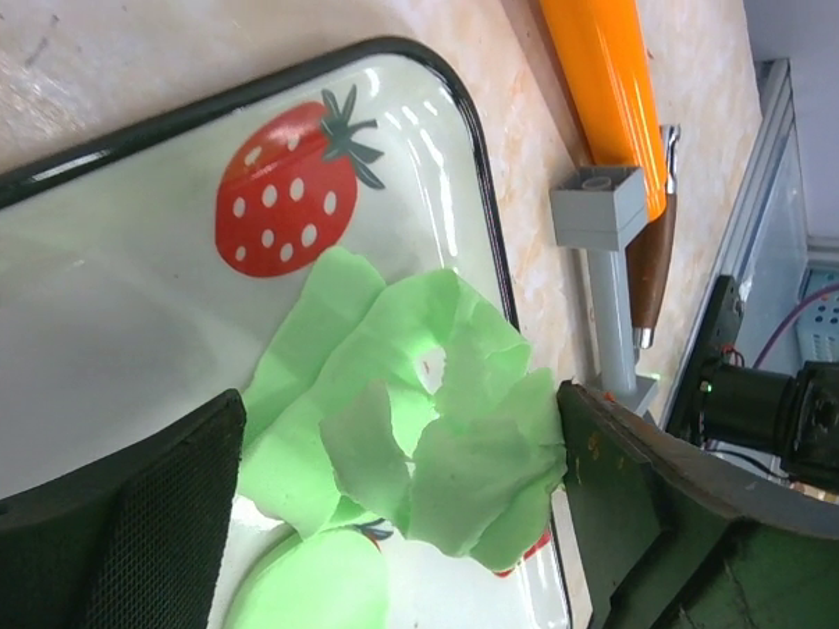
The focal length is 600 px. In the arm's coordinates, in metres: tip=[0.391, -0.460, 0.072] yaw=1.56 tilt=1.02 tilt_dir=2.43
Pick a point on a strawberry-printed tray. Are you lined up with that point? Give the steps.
Strawberry-printed tray: pixel (41, 312)
Going straight down, the gripper lands at: (382, 393)
Offset right in the picture ≈ -0.068 m
Offset up in the picture ≈ 0.024 m
Picture right, in the arm's axes = (cos(yaw), sin(yaw)) = (cos(1.56), sin(1.56)) = (0.011, 1.000)
Picture up, in the arm's axes = (-sin(yaw), cos(yaw)) = (-1.000, 0.011)
Move = offset right × picture right + offset up × picture up = -0.068 × (0.011, 1.000) + 0.024 × (-1.000, 0.011) = (-0.025, -0.068) m
New position = tip + move = (0.391, -0.460) + (-0.025, -0.068) = (0.366, -0.528) m
Length of the move = √((-0.025)² + (-0.068)²) = 0.072 m
Lined up (within 0.02 m)? 0.072 ≥ 0.02, so no
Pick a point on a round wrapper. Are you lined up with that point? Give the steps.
Round wrapper: pixel (306, 611)
Going straight down, the gripper lands at: (382, 393)
Offset right in the picture ≈ 0.000 m
Offset up in the picture ≈ -0.081 m
Picture right, in the arm's axes = (cos(yaw), sin(yaw)) = (cos(1.56), sin(1.56)) = (0.011, 1.000)
Picture up, in the arm's axes = (-sin(yaw), cos(yaw)) = (-1.000, 0.011)
Move = offset right × picture right + offset up × picture up = 0.000 × (0.011, 1.000) + (-0.081) × (-1.000, 0.011) = (0.081, -0.001) m
New position = tip + move = (0.391, -0.460) + (0.081, -0.001) = (0.472, -0.461) m
Length of the move = √(0.081² + (-0.001)²) = 0.081 m
Lined up (within 0.02 m)? 0.081 ≥ 0.02, so no
